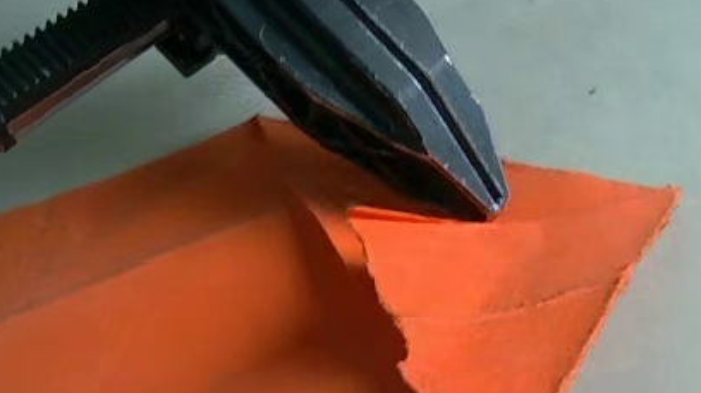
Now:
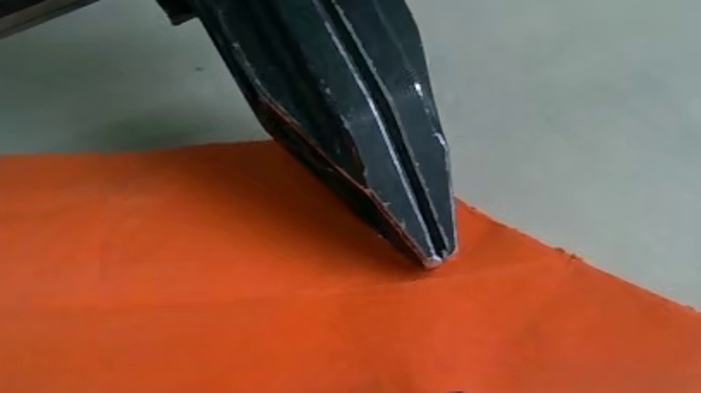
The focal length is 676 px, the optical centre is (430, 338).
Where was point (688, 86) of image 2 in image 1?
[508, 7]
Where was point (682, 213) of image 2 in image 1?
[523, 103]
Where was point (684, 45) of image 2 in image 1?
out of view
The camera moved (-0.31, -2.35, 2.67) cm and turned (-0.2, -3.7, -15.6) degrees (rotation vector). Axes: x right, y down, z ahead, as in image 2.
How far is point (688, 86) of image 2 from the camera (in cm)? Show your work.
Match in image 1: (508, 7)
Lens distortion: small
With the camera's turn undone = (508, 7) rotated by (0.2, 3.7, 15.6) degrees = (641, 39)
Parallax in x = 641 - 688 = -47 px
Pixels from centre = 641 - 430 = 211 px
Depth = (focal length * move right - pixels from centre * move ahead) / parallax = (676 * (-0.31) - 211 * 2.67) / (-47) = (-209.56 - 563.37) / (-47) = -772.93 / (-47) = 16.4 cm
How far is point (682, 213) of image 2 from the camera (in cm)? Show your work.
Match in image 1: (523, 103)
Lens distortion: small
With the camera's turn undone = (523, 103) rotated by (0.2, 3.7, 15.6) degrees = (629, 137)
Parallax in y = 137 - 213 = -76 px
Pixels from centre = 137 - 338 = -201 px
Depth = (focal length * move down - pixels from centre * move ahead) / parallax = (676 * (-2.35) - (-201) * 2.67) / (-76) = (-1588.6 - (-536.67)) / (-76) = -1051.93 / (-76) = 13.8 cm
